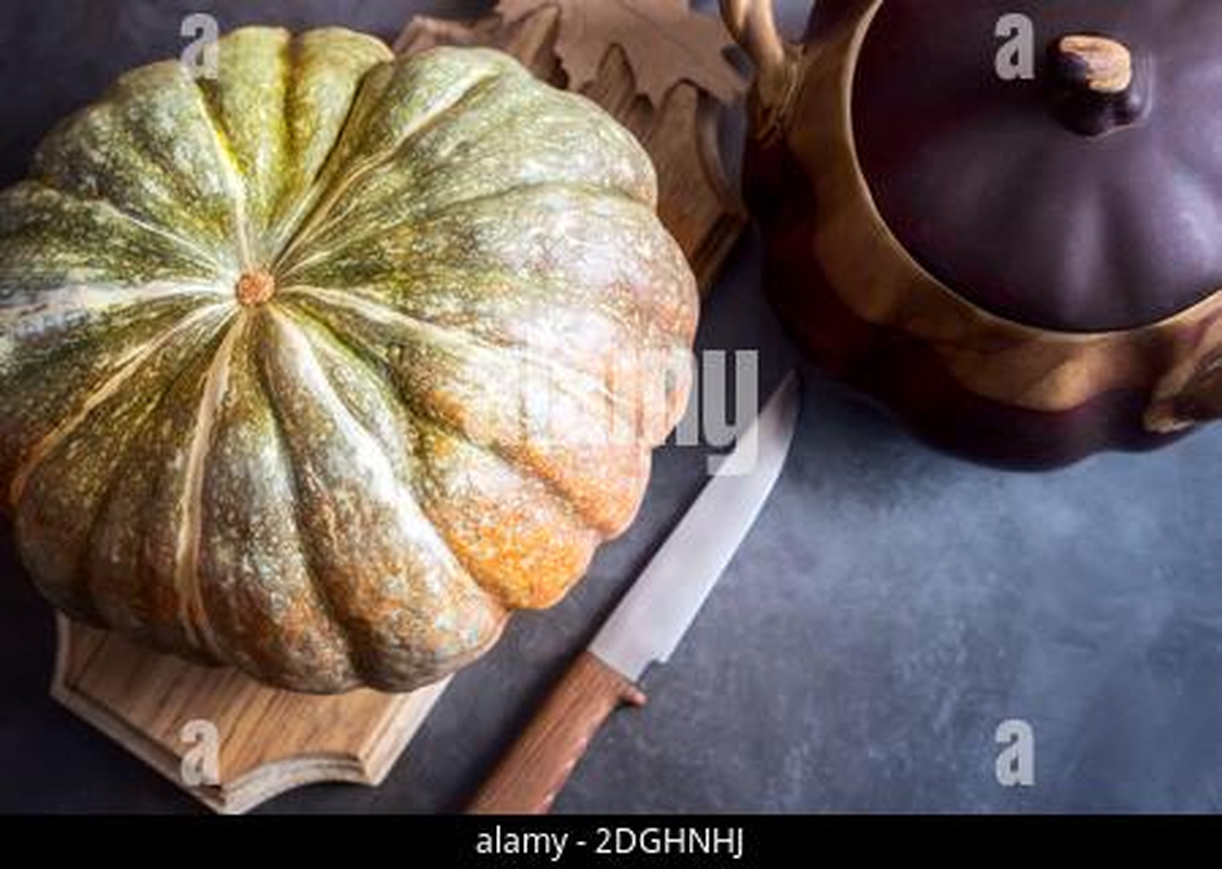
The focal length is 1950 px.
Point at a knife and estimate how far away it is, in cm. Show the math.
Pixel: (642, 623)
Endpoints: (501, 813), (799, 389)
Apparent size = sqrt((799 - 501)^2 + (813 - 389)^2) = 518 px
Actual size: about 22.1 cm
Distance from the camera = focal length * actual size / apparent size = 1950 * 22.1 / 518 = 83.2 cm
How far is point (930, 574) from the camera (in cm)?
87.6
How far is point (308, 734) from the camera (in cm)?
82.8
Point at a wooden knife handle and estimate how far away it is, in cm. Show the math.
Pixel: (555, 740)
Endpoints: (492, 813), (615, 672)
Apparent size = sqrt((615 - 492)^2 + (813 - 672)^2) = 187 px
Actual size: about 8.0 cm
Distance from the camera = focal length * actual size / apparent size = 1950 * 8.0 / 187 = 83.4 cm
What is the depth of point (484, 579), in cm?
72.9
